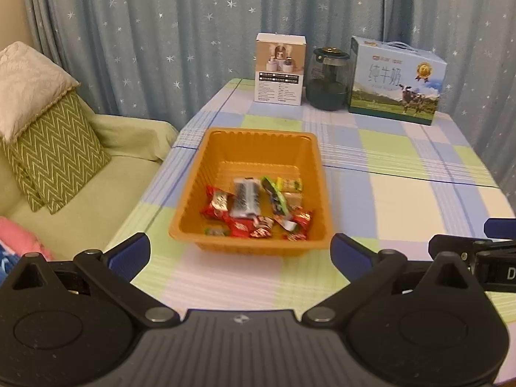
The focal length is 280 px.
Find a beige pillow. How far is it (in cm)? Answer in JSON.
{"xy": [10, 88], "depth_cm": 69.1}
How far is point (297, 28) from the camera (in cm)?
82.7
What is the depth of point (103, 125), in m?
1.089
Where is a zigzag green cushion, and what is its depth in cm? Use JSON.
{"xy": [60, 150], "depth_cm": 87.8}
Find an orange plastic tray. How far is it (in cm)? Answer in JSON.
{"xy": [232, 153], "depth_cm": 54.4}
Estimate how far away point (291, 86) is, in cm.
72.3
